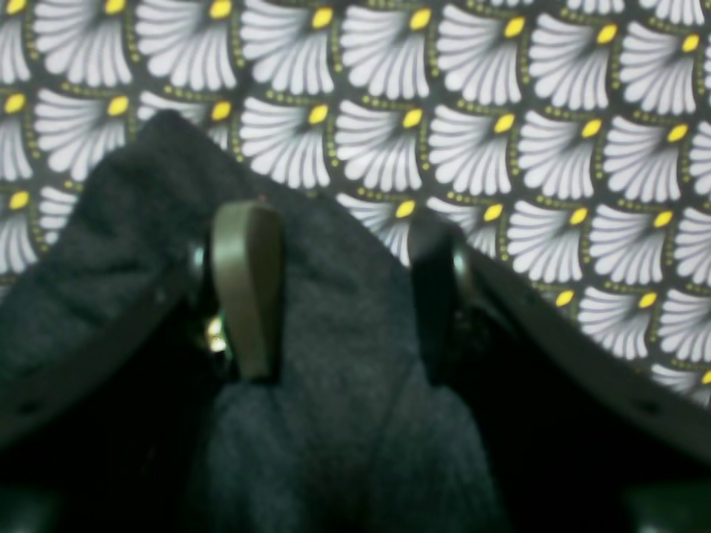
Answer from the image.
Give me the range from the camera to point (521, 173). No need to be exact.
about 12 centimetres
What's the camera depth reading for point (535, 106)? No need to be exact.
about 12 centimetres
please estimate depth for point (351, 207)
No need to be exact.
about 12 centimetres
